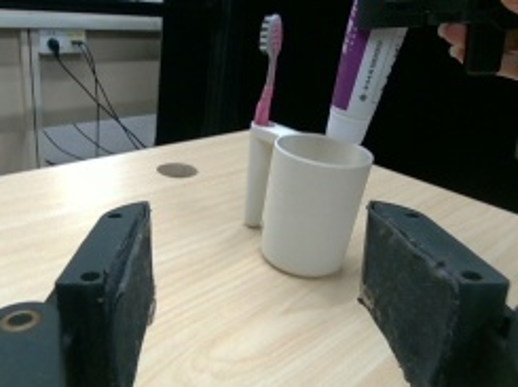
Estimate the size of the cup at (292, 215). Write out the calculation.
Physical size ≈ 11.5 cm
Edges: (278, 267), (315, 133)
Apparent size = √((315 - 278)² + (267 - 133)²) = 139 px
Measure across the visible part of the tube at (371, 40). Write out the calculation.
Physical size ≈ 3.5 cm
Edges: (346, 33), (398, 49)
Apparent size = √((398 - 346)² + (49 - 33)²) = 54 px
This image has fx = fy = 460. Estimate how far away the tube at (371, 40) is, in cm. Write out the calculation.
Depth = focal length · physical size / apparent size = 460 · 3.5 / 54 = 29.8 cm
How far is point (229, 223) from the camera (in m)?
0.433
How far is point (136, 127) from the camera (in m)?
1.863
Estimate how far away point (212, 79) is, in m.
1.430
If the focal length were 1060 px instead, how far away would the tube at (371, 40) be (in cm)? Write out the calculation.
Depth = focal length · physical size / apparent size = 1060 · 3.5 / 54 = 68.7 cm
